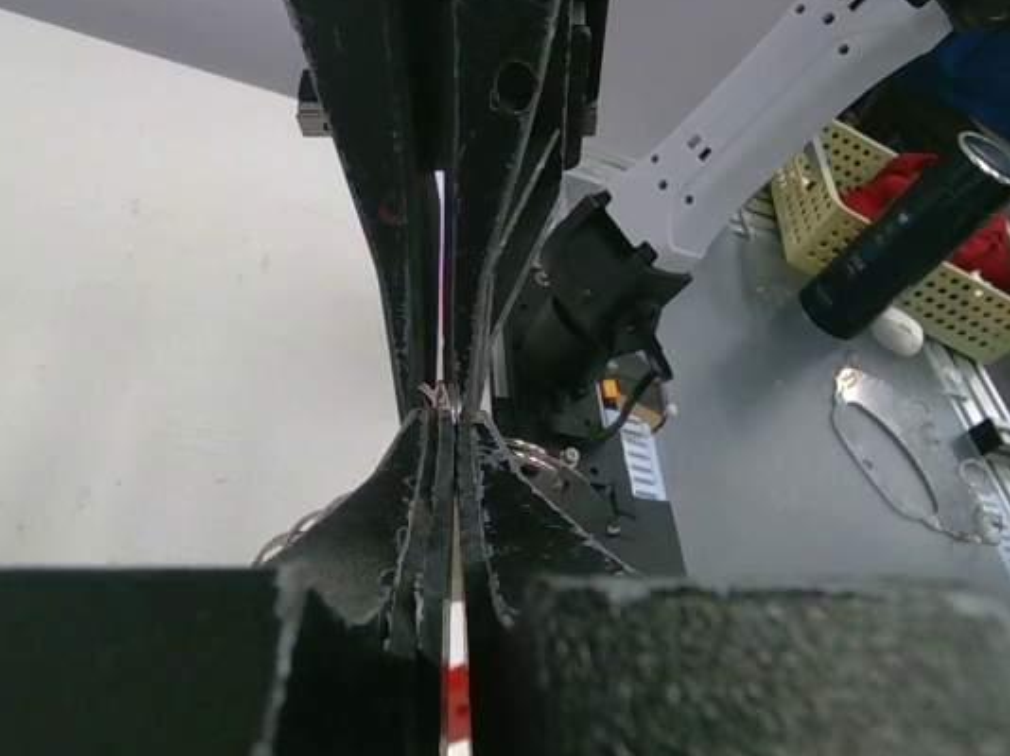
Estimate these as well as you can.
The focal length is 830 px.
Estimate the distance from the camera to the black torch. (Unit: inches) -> 26.8 in.
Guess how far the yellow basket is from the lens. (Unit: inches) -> 33.6 in.
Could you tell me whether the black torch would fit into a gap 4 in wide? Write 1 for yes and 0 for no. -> 1
